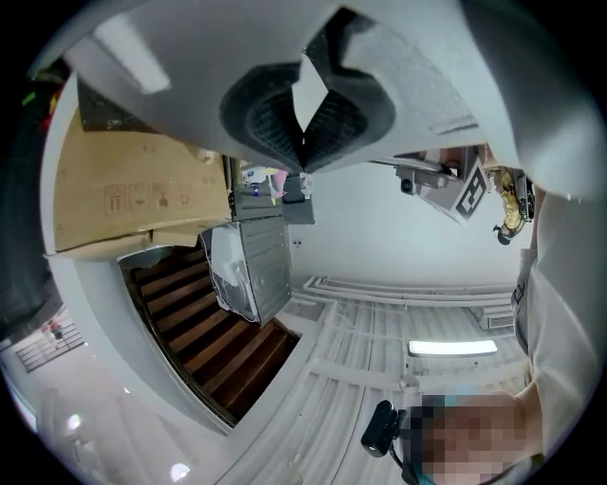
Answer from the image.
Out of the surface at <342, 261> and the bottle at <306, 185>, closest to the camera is the bottle at <306, 185>.
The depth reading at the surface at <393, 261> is 2.18 metres.
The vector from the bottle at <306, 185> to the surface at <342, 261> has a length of 2.01 metres.
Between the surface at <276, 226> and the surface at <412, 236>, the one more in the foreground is the surface at <276, 226>.
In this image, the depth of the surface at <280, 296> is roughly 1.26 metres.
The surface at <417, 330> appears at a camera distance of 1.59 metres.
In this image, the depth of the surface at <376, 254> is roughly 2.28 metres.
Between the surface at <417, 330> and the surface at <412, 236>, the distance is 1.45 metres.
